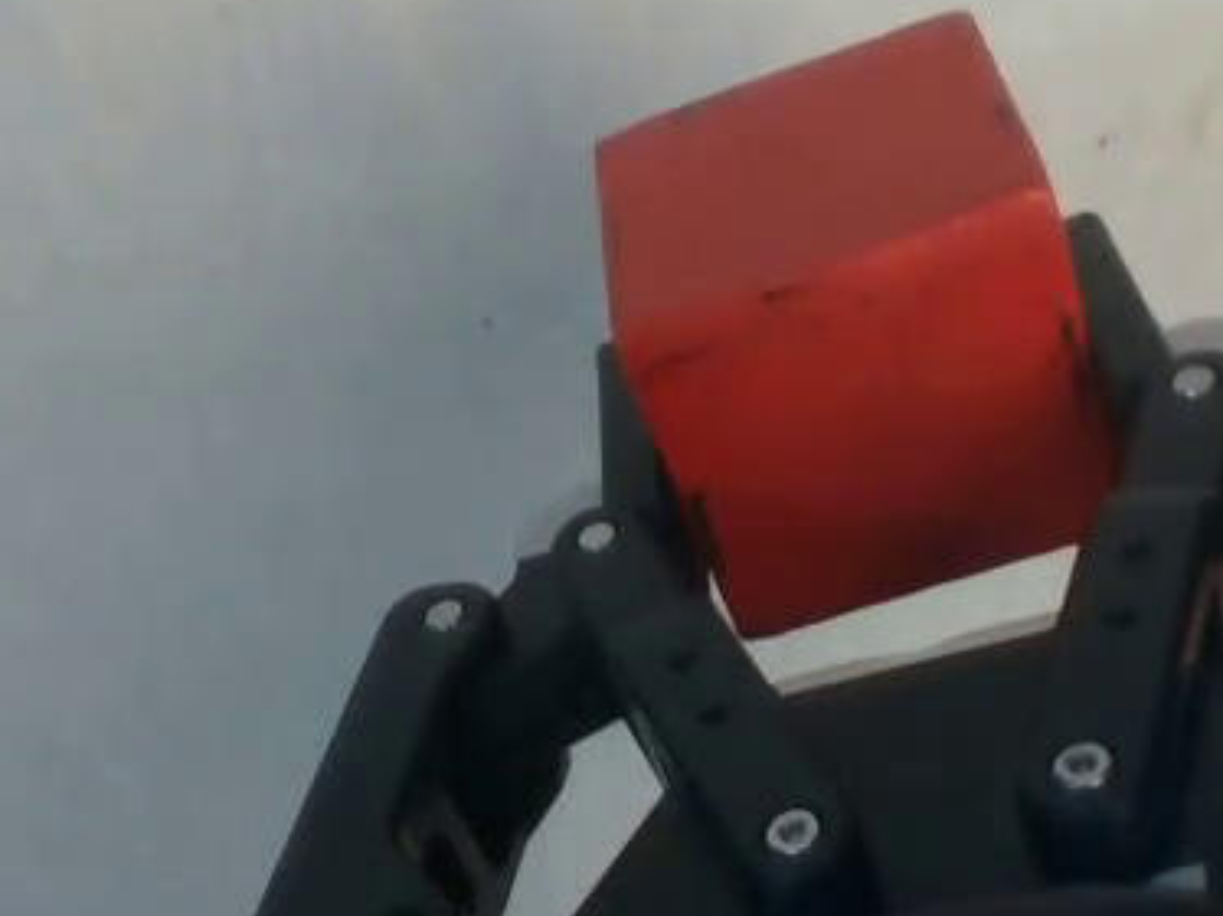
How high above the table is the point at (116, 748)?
around 0.0 centimeters
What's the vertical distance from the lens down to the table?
around 35.3 centimeters
